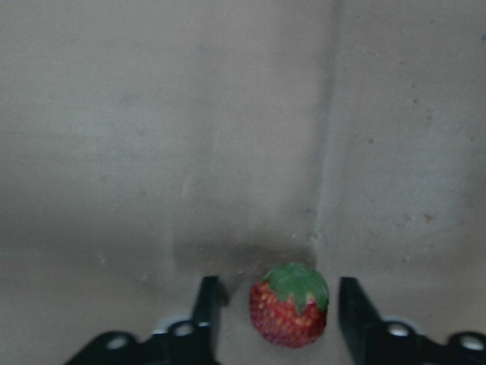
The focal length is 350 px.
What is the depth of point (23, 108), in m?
0.12
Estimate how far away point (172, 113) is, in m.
0.13
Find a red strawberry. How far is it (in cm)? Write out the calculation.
Location: (289, 300)
Edge pixels: (289, 263), (289, 347)
Span in the image = 347 - 263 = 84 px
True span ≈ 2.8 cm
Distance = focal length × true span / span in the image = 350 × 2.8 / 84 = 11.7 cm
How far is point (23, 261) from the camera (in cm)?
13.2
